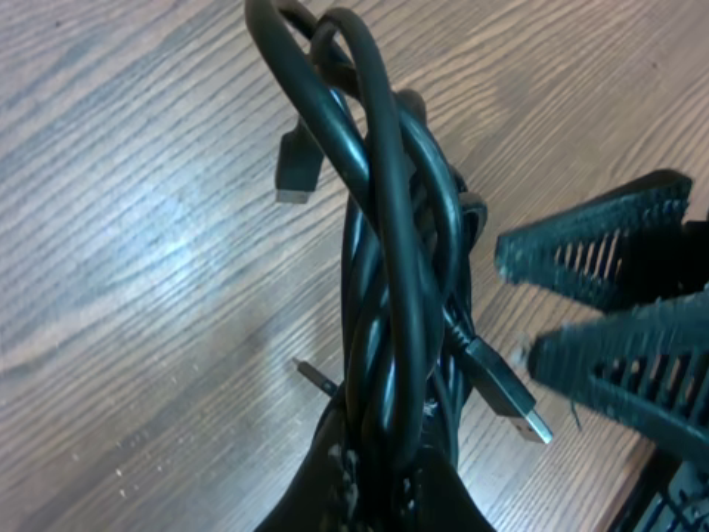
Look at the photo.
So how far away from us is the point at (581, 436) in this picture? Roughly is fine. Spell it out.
Thirty-six centimetres.
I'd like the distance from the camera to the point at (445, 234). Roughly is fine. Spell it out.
Nine centimetres.
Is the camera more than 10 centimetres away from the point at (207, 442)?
Yes.
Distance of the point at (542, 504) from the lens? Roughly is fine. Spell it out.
Thirty-four centimetres.
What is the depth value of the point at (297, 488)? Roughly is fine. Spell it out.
Six centimetres.
